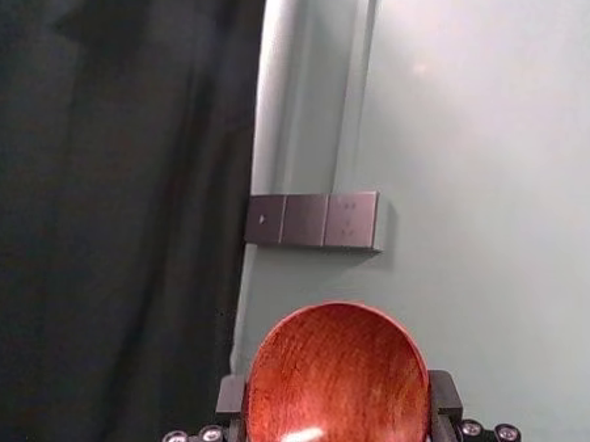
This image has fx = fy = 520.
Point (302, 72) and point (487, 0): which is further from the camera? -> point (302, 72)
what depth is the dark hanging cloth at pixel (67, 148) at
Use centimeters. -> roughly 75.8 centimeters
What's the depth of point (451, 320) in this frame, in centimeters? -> roughly 70.1 centimeters
